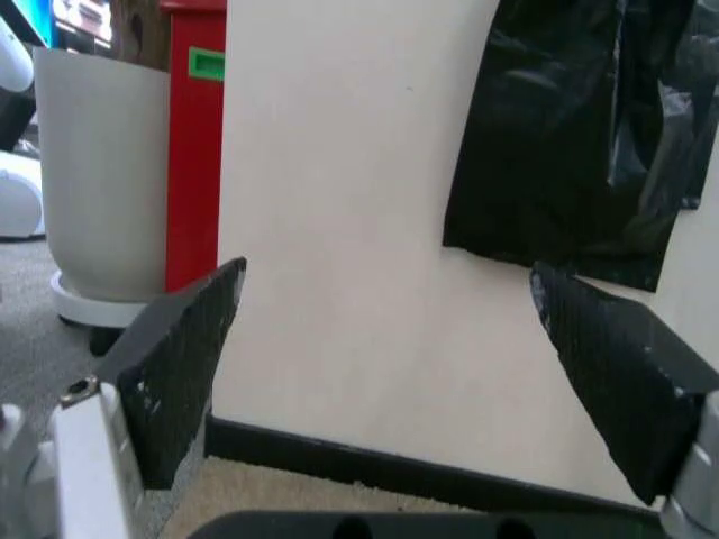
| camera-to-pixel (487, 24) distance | 18 inches |
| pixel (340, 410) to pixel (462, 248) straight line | 10 inches |
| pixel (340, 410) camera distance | 22 inches |
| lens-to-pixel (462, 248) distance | 20 inches |
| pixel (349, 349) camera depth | 22 inches |
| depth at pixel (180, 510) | 20 inches |
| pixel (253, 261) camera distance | 22 inches |
